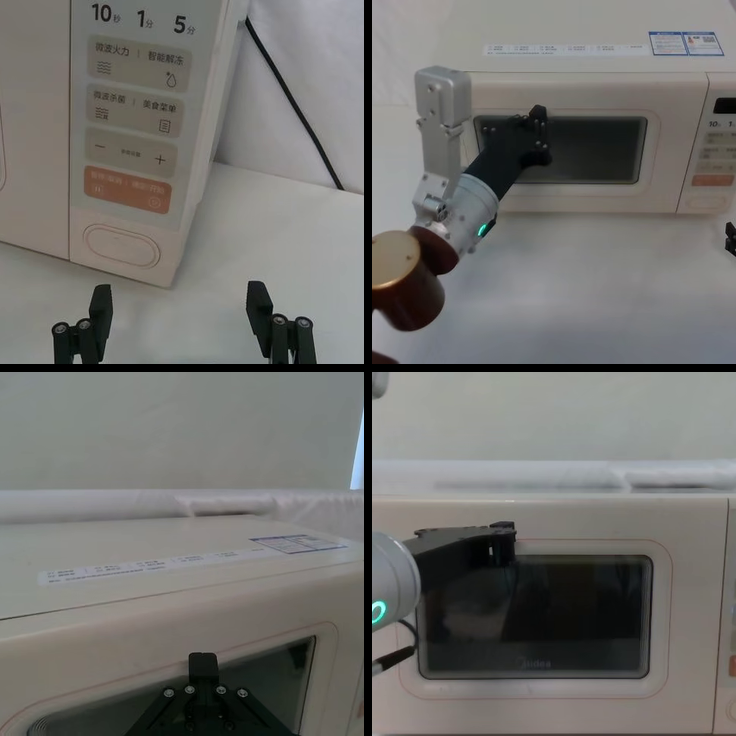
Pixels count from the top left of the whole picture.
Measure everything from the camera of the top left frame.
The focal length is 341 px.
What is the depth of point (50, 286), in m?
0.257
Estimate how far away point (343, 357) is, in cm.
23.1
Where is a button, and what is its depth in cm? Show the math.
Pixel: (120, 246)
Endpoints: (85, 237), (158, 255)
Size in the image = √((158 − 85)² + (255 − 237)²) = 75 px
Real size ≈ 5.5 cm
Depth = focal length × real size / size in the image = 341 × 5.5 / 75 = 25.0 cm
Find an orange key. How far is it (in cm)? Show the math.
Pixel: (127, 191)
Endpoints: (85, 180), (170, 200)
Size in the image = √((170 − 85)² + (200 − 180)²) = 87 px
Real size ≈ 5.8 cm
Depth = focal length × real size / size in the image = 341 × 5.8 / 87 = 22.7 cm
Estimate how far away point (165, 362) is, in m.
0.212
